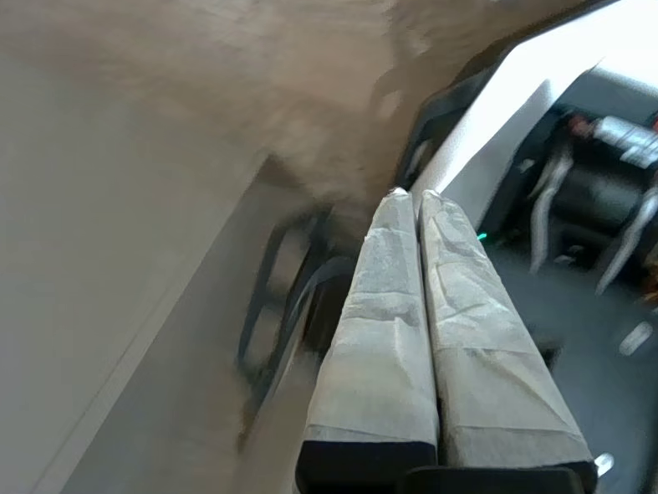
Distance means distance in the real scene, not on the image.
Going straight from point (72, 130) to point (528, 166) covers 0.76 m.
The range from the camera to point (243, 181) is 0.98 m.
Of point (72, 130) and point (528, 166), the camera is closer to point (528, 166).
Between point (496, 220) and point (22, 69), the more distant from the lens is point (22, 69).
The depth of point (502, 95) is 0.70 m.
The photo places point (15, 21) at a depth of 1.02 m.
